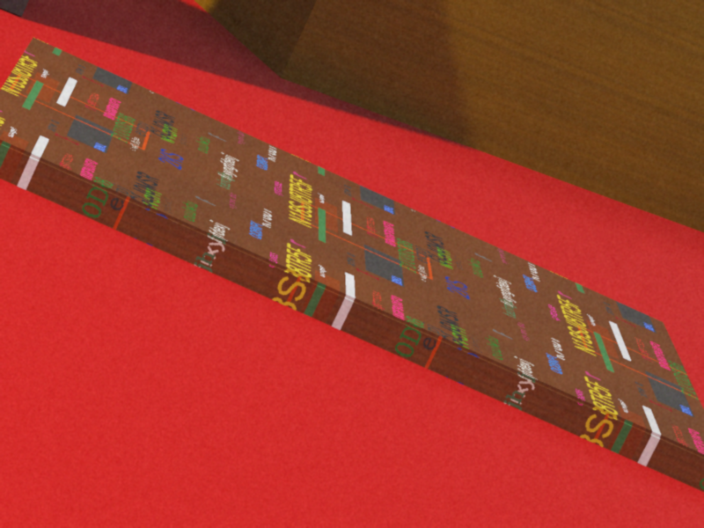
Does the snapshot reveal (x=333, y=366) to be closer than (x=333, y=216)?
Yes

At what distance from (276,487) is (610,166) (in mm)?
615

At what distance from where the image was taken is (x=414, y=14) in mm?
1161

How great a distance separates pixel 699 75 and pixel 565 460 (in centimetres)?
48.5

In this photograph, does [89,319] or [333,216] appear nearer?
[89,319]

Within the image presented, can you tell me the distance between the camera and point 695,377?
0.96m

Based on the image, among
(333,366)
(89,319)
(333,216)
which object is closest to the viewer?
(89,319)

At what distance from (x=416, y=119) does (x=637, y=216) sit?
0.11 m

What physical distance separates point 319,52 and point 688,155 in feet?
0.64

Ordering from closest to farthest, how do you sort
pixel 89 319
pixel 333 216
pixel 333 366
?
1. pixel 89 319
2. pixel 333 366
3. pixel 333 216

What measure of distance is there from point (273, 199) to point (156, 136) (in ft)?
0.14

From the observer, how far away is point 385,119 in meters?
1.17

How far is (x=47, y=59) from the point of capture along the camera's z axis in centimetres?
91.9

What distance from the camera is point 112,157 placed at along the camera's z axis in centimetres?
82.7

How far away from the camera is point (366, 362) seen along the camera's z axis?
0.78m

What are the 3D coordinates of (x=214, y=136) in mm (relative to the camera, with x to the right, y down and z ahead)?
(-46, -42, 922)

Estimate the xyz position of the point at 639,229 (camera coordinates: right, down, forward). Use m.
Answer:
(0.124, -0.015, 1.195)

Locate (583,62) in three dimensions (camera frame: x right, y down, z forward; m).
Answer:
(0.100, -0.087, 1.204)

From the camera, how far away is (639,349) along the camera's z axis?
90.8 centimetres

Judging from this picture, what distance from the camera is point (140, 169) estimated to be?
829 mm

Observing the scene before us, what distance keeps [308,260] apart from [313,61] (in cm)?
34.5

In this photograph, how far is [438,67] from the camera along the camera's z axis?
1176 millimetres
